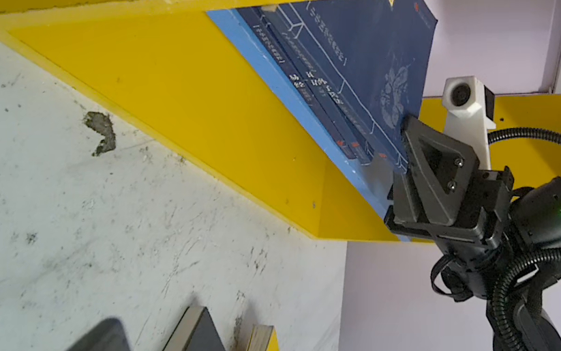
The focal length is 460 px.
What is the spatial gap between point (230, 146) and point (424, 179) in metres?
0.20

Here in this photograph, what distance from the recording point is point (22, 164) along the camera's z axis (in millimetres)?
293

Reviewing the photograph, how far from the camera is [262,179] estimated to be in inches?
20.75

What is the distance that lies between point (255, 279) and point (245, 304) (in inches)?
1.08

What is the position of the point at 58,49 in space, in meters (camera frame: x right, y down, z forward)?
(-0.127, -0.072, 0.291)

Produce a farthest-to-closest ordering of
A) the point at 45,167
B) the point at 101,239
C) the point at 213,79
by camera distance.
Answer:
1. the point at 213,79
2. the point at 101,239
3. the point at 45,167

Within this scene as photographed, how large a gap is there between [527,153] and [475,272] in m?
0.27

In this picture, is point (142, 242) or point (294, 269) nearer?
point (142, 242)

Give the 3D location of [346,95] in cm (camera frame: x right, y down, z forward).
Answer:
(3.9, -4.4, 26.4)

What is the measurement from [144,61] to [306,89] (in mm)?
147

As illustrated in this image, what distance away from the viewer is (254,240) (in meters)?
0.54

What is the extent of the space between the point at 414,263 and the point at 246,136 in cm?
49.3

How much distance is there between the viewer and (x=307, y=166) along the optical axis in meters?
0.63

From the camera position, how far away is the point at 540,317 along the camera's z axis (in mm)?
370

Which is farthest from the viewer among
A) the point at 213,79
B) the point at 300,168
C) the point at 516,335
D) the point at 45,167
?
the point at 300,168

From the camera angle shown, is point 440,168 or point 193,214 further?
point 193,214

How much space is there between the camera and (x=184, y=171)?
423 mm

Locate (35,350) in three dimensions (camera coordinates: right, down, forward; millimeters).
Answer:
(-133, 87, 312)

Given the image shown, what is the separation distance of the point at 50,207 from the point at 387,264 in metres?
0.66

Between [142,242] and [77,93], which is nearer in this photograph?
[77,93]

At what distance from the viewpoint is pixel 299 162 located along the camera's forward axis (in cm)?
61.5

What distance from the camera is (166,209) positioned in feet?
1.33

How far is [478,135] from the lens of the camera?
39.4 centimetres
